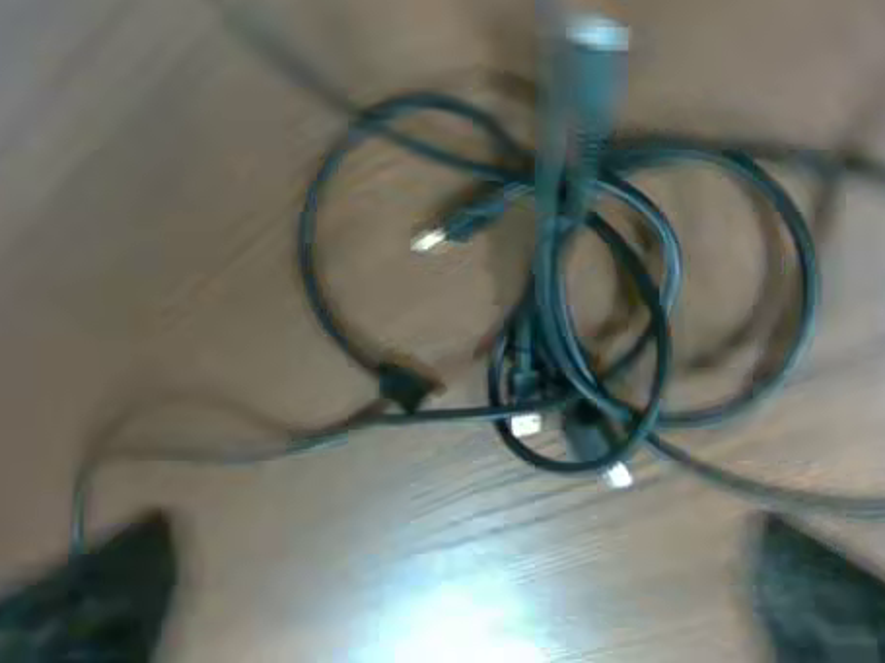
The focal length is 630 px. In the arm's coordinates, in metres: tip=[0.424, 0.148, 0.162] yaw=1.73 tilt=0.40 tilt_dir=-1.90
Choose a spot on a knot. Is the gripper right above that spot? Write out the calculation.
Knot: at (551, 298)
Spot straight below the gripper: (622, 299)
Gap right in the image ~ -0.025 m
Gap up in the image ~ 0.002 m
Image right, in the arm's axes = (cos(yaw), sin(yaw)) = (cos(1.73), sin(1.73)) = (-0.159, 0.987)
Image up, in the arm's axes = (-sin(yaw), cos(yaw)) = (-0.987, -0.159)
Move = gap right * image right + gap up * image up = -0.025 * (-0.159, 0.987) + 0.002 * (-0.987, -0.159) = (0.002, -0.025) m
New position = tip + move = (0.424, 0.148) + (0.002, -0.025) = (0.426, 0.123) m
Distance to move = sqrt(0.002**2 + (-0.025)**2) = 0.025 m
Lined up (within 0.02 m)? 0.025 >= 0.02, so no
